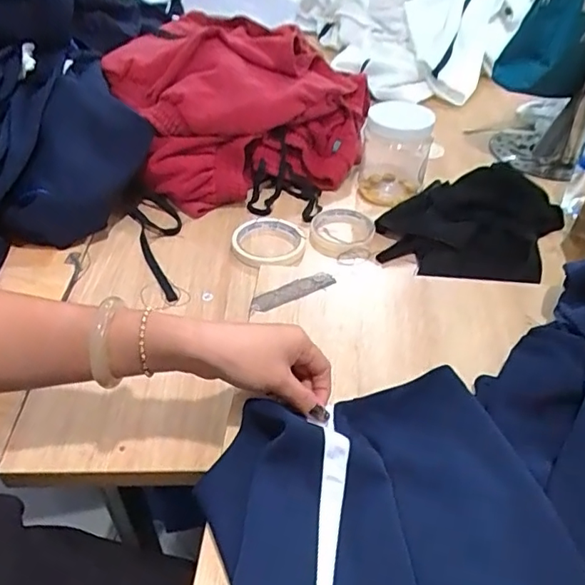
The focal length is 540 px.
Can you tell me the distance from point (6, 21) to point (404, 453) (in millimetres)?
749

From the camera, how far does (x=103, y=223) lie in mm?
696

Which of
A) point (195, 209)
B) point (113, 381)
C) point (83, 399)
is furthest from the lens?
point (195, 209)

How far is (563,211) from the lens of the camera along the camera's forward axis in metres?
0.761

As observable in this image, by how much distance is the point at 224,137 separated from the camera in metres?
0.757

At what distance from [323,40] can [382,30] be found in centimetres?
14.1

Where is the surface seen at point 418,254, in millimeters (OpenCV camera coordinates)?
(162, -49, 703)

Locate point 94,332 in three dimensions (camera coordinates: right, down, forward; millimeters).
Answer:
(-146, 29, 402)

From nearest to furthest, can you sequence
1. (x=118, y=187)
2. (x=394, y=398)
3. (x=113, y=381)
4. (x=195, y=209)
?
(x=113, y=381) → (x=394, y=398) → (x=118, y=187) → (x=195, y=209)

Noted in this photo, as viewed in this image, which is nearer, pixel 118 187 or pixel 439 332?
pixel 439 332

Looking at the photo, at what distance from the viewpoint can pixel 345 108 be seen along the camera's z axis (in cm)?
81.2

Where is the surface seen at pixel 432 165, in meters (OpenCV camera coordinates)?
(0.249, -0.226, 0.968)

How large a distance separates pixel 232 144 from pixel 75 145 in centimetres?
20.5

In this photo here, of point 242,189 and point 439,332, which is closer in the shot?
point 439,332

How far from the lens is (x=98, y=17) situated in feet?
2.770

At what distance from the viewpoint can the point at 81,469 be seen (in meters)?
0.474

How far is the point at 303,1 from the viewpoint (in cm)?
136.9

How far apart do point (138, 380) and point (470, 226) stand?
1.520ft

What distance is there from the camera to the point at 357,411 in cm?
46.6

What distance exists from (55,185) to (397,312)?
1.405 feet

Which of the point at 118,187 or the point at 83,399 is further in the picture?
the point at 118,187

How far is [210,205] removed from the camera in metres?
0.759

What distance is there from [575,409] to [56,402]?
0.459 meters
